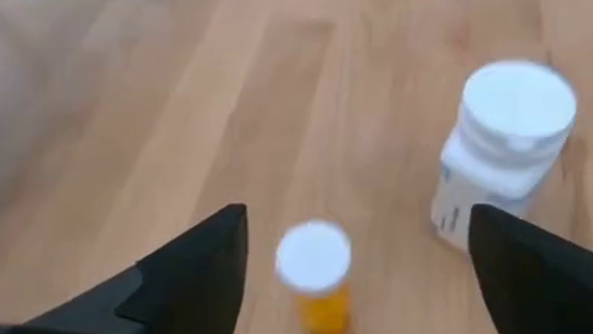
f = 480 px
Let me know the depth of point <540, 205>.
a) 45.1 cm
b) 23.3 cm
b
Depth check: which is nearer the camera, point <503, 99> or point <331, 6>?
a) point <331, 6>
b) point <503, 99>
b
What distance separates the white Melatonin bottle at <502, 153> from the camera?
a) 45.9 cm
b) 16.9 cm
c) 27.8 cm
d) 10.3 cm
b
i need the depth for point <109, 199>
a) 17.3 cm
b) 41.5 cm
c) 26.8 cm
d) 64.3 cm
c
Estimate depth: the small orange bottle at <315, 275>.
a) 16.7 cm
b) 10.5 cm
a
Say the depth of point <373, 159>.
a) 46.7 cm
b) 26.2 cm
b
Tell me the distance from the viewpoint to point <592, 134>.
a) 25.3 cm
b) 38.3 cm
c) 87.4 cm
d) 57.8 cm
a
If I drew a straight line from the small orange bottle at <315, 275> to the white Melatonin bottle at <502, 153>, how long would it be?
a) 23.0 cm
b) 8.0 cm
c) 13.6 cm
b
